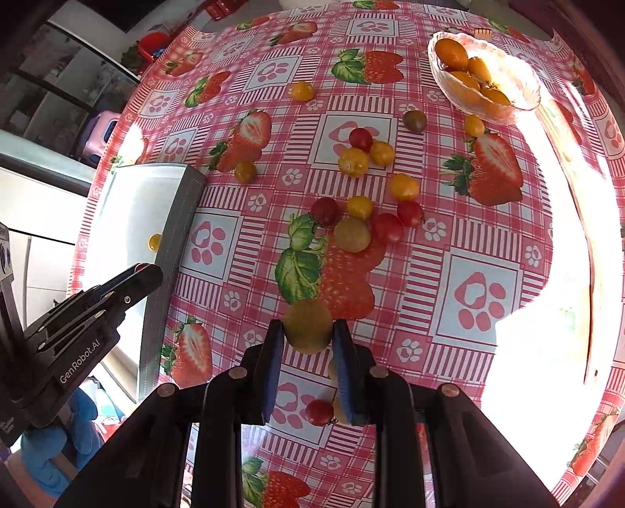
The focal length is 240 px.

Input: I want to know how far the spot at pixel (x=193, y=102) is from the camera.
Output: 0.290 m
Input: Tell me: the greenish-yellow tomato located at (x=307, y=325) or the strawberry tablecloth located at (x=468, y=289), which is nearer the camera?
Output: The greenish-yellow tomato
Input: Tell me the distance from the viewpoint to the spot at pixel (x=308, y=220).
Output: 0.199 m
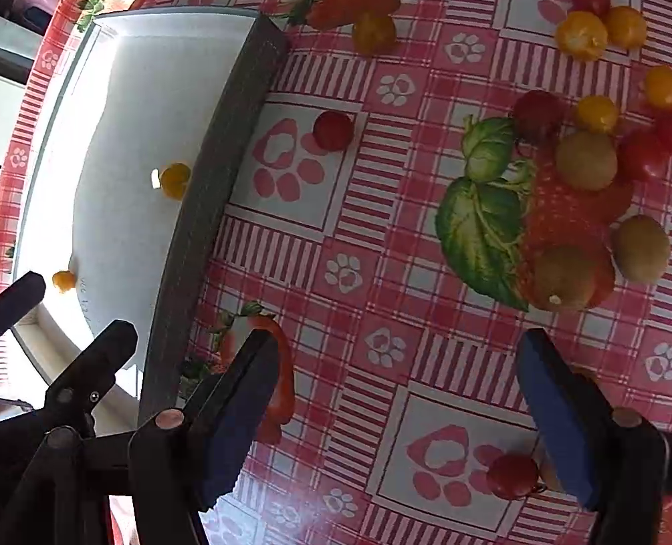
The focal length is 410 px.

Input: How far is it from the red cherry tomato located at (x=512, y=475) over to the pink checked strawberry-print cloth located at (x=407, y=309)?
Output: 0.089 m
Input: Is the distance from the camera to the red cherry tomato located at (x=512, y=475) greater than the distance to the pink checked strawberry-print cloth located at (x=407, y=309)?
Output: Nope
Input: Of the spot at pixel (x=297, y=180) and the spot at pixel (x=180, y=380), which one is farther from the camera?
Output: The spot at pixel (x=180, y=380)
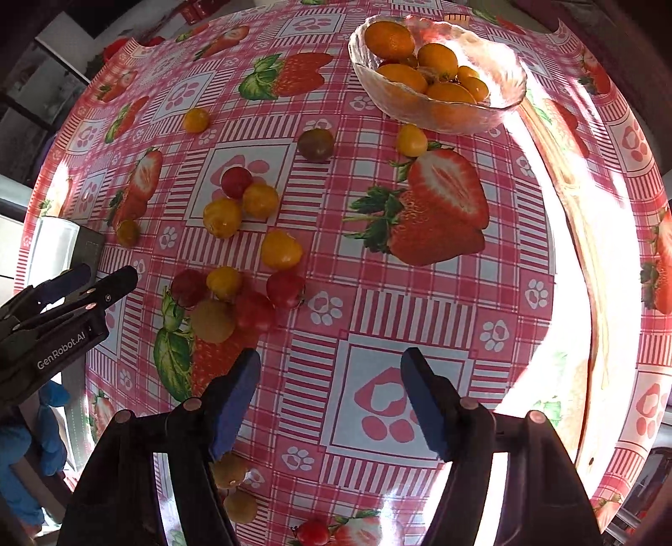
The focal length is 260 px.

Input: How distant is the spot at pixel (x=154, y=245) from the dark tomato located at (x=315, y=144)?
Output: 0.143 m
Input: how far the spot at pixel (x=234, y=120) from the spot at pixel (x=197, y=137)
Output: 0.037 m
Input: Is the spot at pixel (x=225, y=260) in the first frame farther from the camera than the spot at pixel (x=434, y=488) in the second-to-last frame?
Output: Yep
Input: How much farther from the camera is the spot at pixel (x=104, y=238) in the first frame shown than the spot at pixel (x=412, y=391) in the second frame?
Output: 0.110 m
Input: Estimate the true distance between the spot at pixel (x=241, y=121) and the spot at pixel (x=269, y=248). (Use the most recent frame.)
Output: 0.126 m
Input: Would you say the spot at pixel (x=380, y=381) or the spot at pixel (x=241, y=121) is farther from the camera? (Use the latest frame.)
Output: The spot at pixel (x=241, y=121)
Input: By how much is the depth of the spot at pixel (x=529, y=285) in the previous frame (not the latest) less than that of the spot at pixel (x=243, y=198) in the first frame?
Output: 0.062 m
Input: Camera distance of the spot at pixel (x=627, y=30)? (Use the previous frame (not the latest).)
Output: 0.126 m
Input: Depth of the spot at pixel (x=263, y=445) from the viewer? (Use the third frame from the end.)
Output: 0.185 m
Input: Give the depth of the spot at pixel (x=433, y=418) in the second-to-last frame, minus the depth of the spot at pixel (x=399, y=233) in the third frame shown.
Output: 0.040 m
